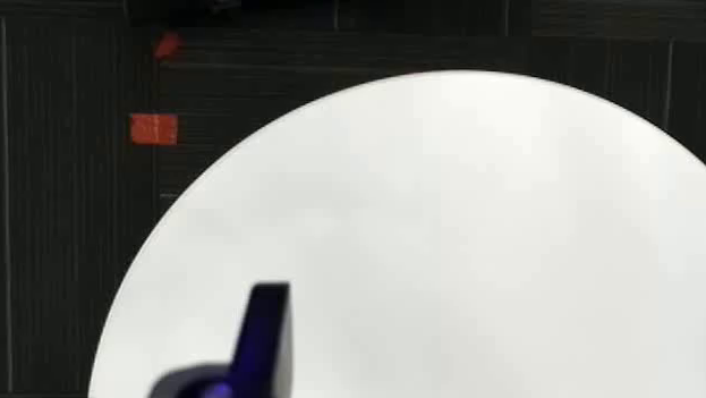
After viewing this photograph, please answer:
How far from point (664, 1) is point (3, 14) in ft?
3.547

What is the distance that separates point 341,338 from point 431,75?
0.723ft

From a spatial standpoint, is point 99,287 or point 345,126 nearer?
point 345,126

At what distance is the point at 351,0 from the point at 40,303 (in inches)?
28.12

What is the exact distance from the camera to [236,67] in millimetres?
1364

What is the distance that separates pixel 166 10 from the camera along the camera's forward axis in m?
1.342

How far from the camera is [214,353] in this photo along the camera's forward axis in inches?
26.04

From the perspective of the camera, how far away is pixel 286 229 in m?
0.654

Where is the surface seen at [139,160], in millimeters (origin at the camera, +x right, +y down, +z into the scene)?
(-348, -63, 1363)

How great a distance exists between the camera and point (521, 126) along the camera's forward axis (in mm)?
660

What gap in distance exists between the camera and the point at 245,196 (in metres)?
0.650

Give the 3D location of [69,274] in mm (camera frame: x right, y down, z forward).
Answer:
(-466, 126, 1370)

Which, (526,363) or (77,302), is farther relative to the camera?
(77,302)

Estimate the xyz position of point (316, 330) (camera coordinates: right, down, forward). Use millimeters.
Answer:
(-29, 105, 663)

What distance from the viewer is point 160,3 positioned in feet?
4.398

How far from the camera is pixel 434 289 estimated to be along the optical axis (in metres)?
0.665

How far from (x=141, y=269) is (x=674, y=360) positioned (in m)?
0.441

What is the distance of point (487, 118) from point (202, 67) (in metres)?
0.799

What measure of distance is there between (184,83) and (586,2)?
0.682 meters

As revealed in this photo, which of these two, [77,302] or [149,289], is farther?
[77,302]

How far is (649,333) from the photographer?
68.1cm
